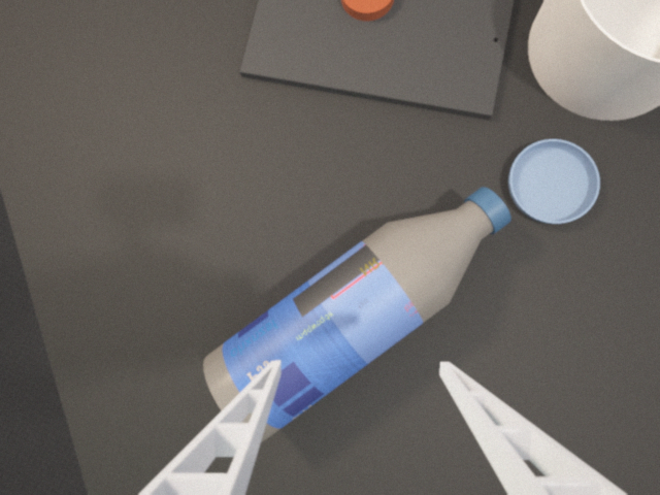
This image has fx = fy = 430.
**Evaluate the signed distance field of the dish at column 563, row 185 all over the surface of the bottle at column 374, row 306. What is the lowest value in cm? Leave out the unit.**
2.4

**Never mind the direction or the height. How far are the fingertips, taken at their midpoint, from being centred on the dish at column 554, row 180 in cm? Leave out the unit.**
17.9

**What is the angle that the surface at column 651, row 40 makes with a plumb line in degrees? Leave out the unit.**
90

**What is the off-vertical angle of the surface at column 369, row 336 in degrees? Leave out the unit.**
56

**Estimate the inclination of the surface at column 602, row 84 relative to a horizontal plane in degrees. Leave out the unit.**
87

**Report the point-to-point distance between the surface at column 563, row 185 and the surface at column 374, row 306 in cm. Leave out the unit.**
17.9

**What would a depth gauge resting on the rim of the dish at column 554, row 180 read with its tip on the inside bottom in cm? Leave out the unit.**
0.8

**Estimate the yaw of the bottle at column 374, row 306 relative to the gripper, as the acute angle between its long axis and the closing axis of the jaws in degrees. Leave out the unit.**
36

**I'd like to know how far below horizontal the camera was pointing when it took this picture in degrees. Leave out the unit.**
81

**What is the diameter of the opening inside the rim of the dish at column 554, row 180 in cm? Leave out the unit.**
5.9

